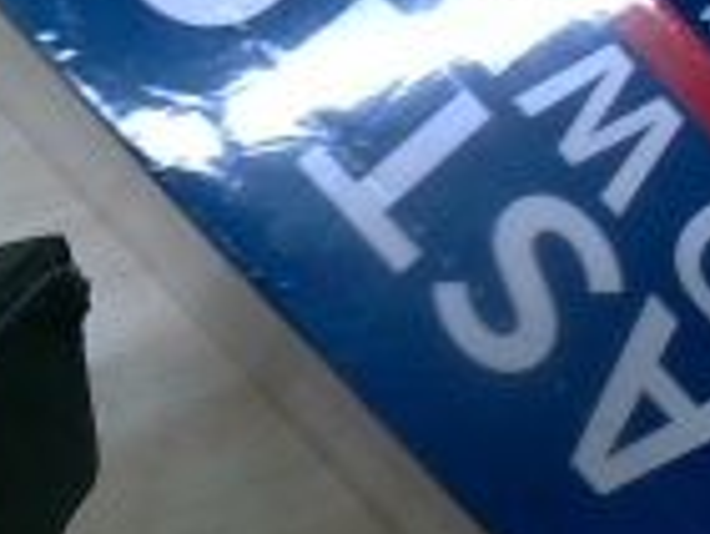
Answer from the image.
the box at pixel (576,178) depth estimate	8 cm
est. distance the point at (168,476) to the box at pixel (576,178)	7 cm
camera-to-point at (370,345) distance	8 cm
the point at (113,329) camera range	13 cm
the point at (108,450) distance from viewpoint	13 cm
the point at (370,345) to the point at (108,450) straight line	6 cm
